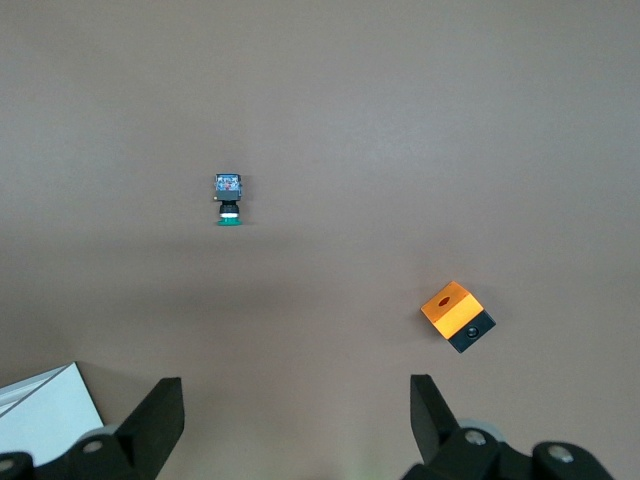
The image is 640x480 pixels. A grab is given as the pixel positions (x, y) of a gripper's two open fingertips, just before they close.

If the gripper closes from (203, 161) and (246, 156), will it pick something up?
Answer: No

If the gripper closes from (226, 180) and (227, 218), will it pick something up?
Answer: No

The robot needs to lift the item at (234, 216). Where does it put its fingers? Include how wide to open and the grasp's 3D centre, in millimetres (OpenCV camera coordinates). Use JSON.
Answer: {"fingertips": [[213, 200], [249, 199]], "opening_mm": 56, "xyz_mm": [-142, -65, 604]}

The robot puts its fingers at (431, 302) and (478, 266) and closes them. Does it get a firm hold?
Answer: No

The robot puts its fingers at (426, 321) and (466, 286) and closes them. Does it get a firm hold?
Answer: Yes

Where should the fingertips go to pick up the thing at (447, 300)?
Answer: [[436, 336], [480, 298]]

